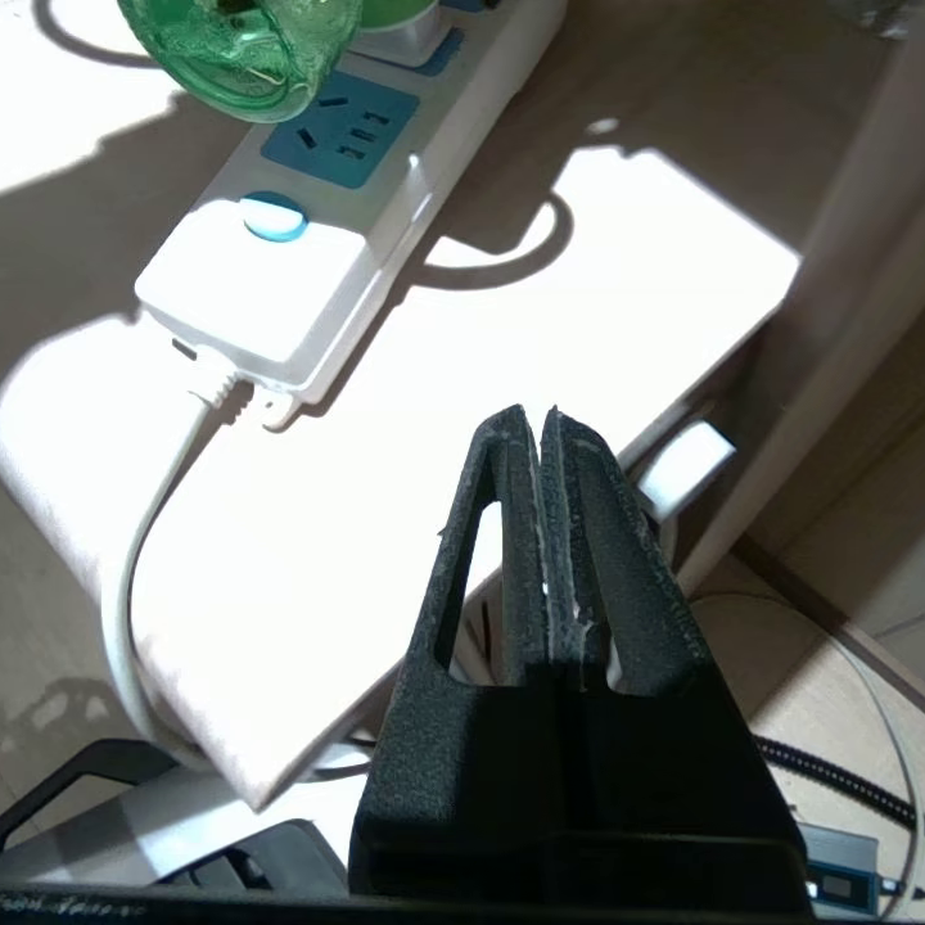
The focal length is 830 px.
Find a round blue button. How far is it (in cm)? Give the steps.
Location: (276, 220)
Opposite edges: (243, 216), (306, 216)
Apparent size = 306 - 243 = 63 px
True size ≈ 1.7 cm
Depth = focal length · true size / apparent size = 830 · 1.7 / 63 = 22.4 cm
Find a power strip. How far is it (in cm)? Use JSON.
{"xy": [265, 280], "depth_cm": 21.3}
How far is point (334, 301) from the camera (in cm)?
21.1
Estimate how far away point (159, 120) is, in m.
0.28
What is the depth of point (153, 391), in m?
0.24
